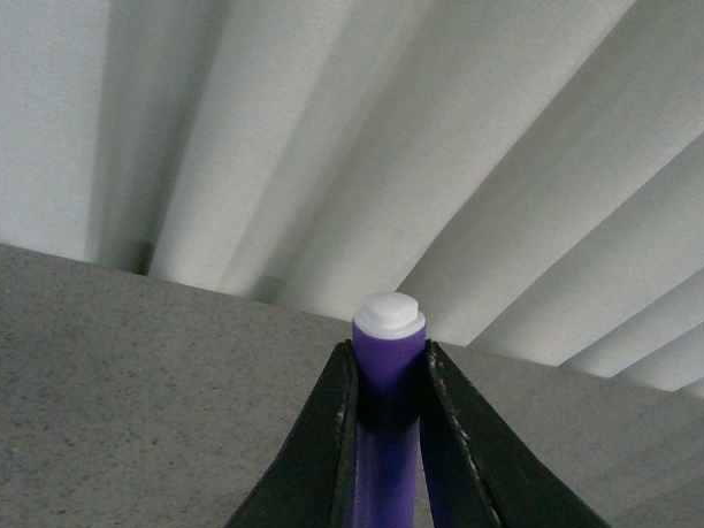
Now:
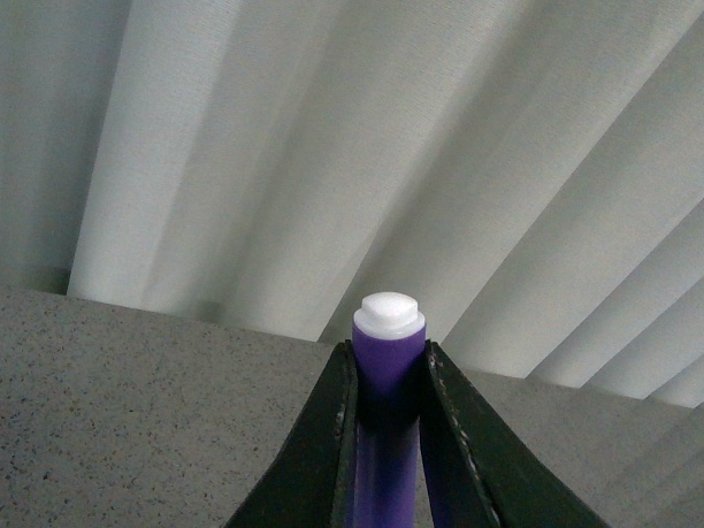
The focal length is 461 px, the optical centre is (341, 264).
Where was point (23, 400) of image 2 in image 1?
[132, 376]
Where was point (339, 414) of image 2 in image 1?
on the gripper
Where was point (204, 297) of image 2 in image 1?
[270, 279]
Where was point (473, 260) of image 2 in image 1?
[523, 264]
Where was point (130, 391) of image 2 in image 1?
[213, 370]
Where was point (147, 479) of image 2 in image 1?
[231, 448]
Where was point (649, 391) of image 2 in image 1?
[681, 385]
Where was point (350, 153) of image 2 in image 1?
[417, 167]
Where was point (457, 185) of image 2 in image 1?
[516, 195]
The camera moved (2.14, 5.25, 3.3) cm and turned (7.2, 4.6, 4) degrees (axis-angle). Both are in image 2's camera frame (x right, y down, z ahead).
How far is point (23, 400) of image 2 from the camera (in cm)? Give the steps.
In image 1: (132, 376)
Lens distortion: small
With the camera's turn undone = (132, 376) rotated by (-7.2, -4.6, -4) degrees = (87, 463)
Disparity in x = 87 − 23 = 64 px
Pixels from centre = 87 − 341 = -254 px
Depth = (focal length × move right − pixels from centre × move ahead) / disparity = (461 × 2.14 − (-254) × 3.3) / 64 = (986.54 − (-838.2)) / 64 = 1824.74 / 64 = 28.5 cm
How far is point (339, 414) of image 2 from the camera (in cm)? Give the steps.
In image 1: it moves with the camera, so can't triangulate
Depth ≈ 7.4 cm
